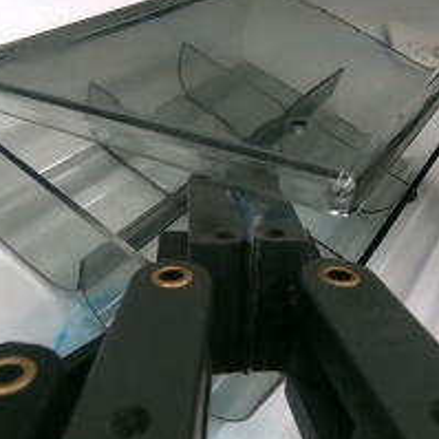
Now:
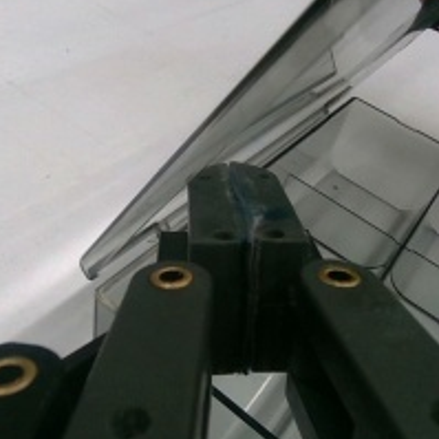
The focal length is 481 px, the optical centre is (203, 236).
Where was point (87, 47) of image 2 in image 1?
out of view
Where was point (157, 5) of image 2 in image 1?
out of view
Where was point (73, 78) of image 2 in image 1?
out of view
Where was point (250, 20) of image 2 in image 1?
out of view
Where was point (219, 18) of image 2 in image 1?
out of view
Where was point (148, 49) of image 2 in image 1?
out of view
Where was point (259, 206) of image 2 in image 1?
on the gripper
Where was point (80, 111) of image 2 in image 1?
out of view
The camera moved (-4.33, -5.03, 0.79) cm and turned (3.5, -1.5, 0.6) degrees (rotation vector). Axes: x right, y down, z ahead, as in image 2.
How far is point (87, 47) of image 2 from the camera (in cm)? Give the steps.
Match in image 1: out of view, so can't triangulate
Estimated depth ≈ 31.3 cm
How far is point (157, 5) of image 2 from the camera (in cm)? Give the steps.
Match in image 1: out of view, so can't triangulate
Estimated depth ≈ 38.5 cm
